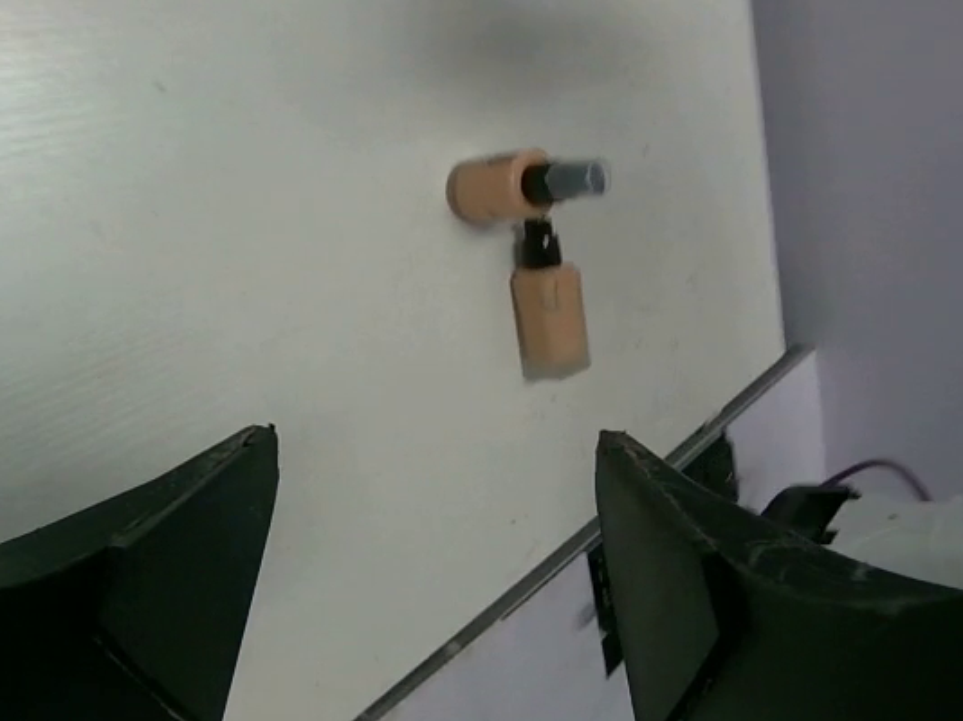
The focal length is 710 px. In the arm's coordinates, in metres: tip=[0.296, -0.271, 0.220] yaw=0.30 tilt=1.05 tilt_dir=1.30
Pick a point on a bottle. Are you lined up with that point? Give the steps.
Bottle: at (547, 283)
Spot straight below the gripper: (120, 379)
Gap right in the image ≈ 0.233 m
Gap up in the image ≈ 0.046 m
Image right, in the arm's axes = (cos(yaw), sin(yaw)) = (cos(0.30), sin(0.30)) = (0.955, 0.296)
Image up, in the arm's axes = (-sin(yaw), cos(yaw)) = (-0.296, 0.955)
Move = gap right × image right + gap up × image up = 0.233 × (0.955, 0.296) + 0.046 × (-0.296, 0.955) = (0.209, 0.113) m
Target = tip + move = (0.296, -0.271) + (0.209, 0.113) = (0.505, -0.158) m
Distance to move = √(0.209² + 0.113²) = 0.238 m
Lined up (within 0.02 m)? 0.238 ≥ 0.02, so no
